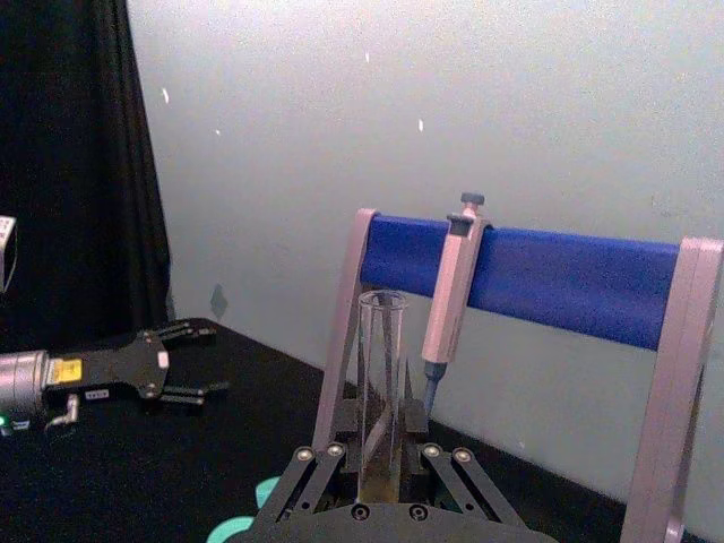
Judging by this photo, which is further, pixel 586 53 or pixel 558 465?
pixel 558 465

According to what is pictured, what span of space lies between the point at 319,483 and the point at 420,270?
0.285 m

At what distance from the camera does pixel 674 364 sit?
262 millimetres

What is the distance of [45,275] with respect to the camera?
908mm

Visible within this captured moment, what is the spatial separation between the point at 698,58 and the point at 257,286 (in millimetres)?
654

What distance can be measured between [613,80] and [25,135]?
39.03 inches

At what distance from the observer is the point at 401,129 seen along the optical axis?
0.522 m

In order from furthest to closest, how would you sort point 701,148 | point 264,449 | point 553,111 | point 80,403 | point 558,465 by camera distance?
point 264,449
point 558,465
point 553,111
point 80,403
point 701,148

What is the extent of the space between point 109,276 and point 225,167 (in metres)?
0.426

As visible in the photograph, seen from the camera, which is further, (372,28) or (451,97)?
(372,28)

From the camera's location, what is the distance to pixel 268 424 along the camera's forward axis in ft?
1.810

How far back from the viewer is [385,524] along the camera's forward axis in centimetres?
9.7

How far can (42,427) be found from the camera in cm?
36.7

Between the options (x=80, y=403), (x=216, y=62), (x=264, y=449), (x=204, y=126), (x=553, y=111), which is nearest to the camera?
(x=80, y=403)

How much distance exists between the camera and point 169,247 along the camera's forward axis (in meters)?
0.991

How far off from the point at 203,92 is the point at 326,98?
31.6cm

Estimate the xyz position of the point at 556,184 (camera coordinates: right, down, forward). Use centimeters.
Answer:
(18.5, -8.2, 41.6)

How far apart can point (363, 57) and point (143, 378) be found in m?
0.432

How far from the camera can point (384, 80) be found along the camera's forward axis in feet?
1.722

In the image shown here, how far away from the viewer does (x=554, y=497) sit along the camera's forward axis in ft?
1.397

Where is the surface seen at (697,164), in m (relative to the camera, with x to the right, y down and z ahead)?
(0.263, -0.083, 0.343)

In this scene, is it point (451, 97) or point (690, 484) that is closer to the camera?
point (690, 484)

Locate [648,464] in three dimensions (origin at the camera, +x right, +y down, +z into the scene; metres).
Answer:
(0.176, 0.117, 0.268)
